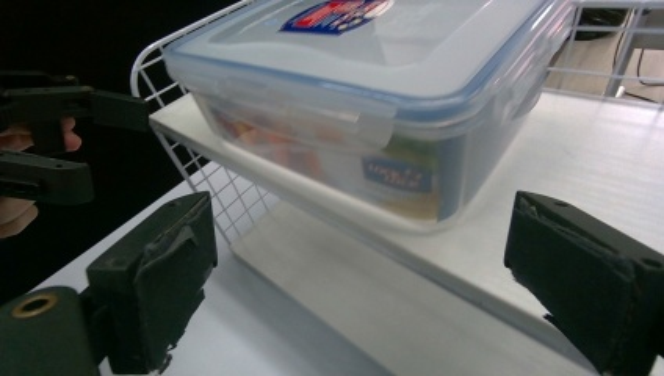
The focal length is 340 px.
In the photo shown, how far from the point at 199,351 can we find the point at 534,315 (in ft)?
1.10

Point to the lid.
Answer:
(337, 14)

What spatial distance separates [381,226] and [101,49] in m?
0.85

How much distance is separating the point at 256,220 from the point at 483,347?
310mm

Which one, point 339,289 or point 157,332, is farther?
point 339,289

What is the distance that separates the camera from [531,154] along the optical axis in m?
0.17

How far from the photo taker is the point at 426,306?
320 mm

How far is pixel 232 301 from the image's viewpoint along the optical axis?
1.265 ft

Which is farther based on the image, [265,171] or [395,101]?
[265,171]

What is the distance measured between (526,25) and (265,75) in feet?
0.35

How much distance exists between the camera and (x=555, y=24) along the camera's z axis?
5.70 inches

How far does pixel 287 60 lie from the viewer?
0.15 m

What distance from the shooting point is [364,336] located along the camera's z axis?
12.29 inches

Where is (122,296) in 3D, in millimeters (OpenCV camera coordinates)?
(-38, 20, 62)

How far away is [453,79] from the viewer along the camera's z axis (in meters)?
0.11

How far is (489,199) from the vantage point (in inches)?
6.23

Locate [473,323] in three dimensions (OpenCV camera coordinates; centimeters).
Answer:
(12.6, 12.0, 29.9)

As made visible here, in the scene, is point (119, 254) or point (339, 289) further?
point (339, 289)
